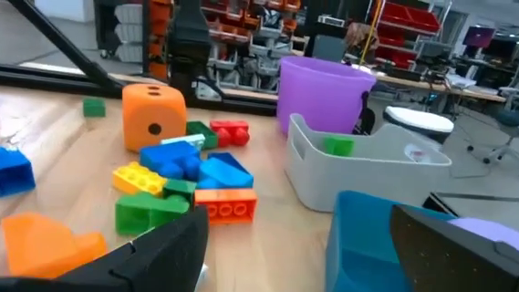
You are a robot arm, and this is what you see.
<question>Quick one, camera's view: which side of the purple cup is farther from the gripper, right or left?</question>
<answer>Right.</answer>
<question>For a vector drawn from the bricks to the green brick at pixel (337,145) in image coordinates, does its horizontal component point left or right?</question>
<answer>Right.</answer>
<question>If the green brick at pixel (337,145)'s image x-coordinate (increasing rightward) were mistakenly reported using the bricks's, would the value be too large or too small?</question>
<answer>Too small.</answer>
